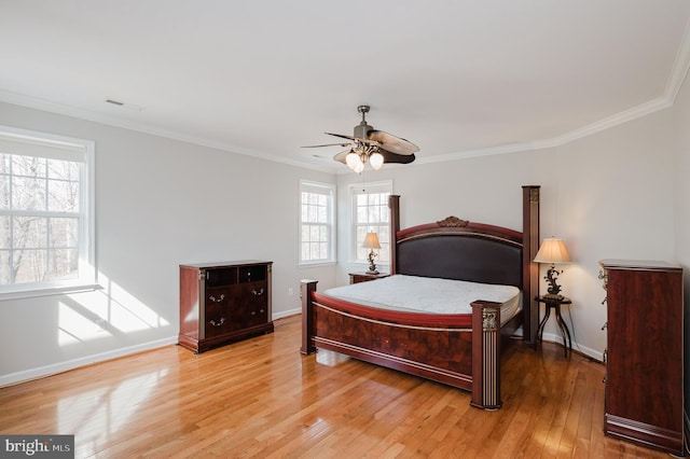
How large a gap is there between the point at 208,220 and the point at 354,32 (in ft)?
10.8

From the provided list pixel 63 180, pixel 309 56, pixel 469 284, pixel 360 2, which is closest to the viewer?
pixel 360 2

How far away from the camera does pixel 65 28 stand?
6.79 feet

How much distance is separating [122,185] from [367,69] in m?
2.96

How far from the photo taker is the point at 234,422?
2.50 meters

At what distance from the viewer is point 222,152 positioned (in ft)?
15.7

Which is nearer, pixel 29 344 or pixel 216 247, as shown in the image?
pixel 29 344

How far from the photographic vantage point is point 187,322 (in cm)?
415

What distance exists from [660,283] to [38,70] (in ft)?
15.2

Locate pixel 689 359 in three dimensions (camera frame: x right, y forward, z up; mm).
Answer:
(2355, 2391, -888)

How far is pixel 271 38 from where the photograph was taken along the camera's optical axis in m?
2.15

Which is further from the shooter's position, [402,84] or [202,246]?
[202,246]

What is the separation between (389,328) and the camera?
3.28m

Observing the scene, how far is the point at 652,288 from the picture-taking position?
2.29 metres

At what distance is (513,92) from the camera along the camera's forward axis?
9.70ft

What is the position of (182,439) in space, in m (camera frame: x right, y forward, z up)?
(-1.06, 2.29, -1.37)

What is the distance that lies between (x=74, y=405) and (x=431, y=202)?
4.70 metres

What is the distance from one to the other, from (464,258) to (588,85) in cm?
253

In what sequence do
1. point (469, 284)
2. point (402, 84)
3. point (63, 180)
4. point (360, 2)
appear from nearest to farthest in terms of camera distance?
point (360, 2) < point (402, 84) < point (63, 180) < point (469, 284)

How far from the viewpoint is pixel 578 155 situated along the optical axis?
405 centimetres

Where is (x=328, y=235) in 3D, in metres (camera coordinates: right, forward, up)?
(-0.31, 6.47, -0.11)

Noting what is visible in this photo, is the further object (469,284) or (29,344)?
(469,284)

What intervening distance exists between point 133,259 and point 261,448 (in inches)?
107
